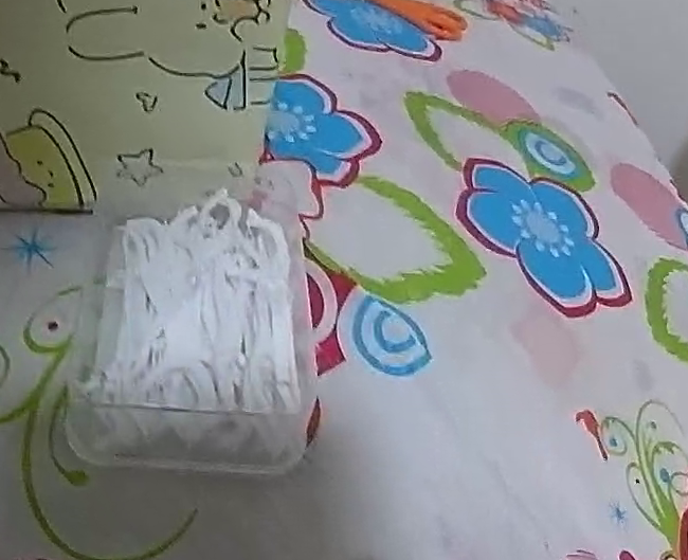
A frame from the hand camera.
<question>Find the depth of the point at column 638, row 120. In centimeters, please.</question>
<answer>From where the picture was taken, the point at column 638, row 120 is about 69.7 cm away.</answer>
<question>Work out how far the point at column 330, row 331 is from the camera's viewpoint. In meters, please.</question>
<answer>The point at column 330, row 331 has a depth from the camera of 0.191 m.</answer>
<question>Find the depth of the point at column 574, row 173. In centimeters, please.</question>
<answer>The distance from the camera to the point at column 574, row 173 is 30.5 cm.</answer>
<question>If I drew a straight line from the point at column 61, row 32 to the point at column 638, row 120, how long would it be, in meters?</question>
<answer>The actual distance between the point at column 61, row 32 and the point at column 638, row 120 is close to 0.707 m.</answer>
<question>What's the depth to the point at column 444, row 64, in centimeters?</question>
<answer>The z-distance from the camera to the point at column 444, row 64 is 34.3 cm.</answer>
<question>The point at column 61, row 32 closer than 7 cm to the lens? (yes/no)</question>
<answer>No</answer>
